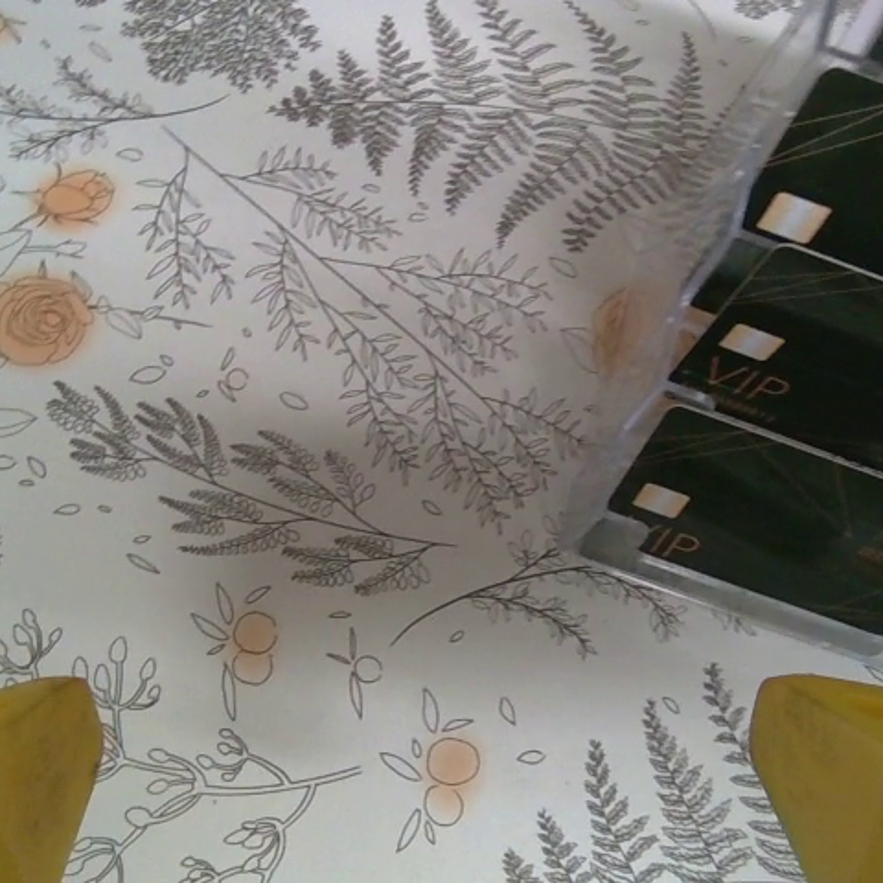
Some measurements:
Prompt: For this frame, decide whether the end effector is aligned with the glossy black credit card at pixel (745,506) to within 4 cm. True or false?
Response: false

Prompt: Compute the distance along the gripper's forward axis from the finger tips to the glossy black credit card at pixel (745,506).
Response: 7.4 cm

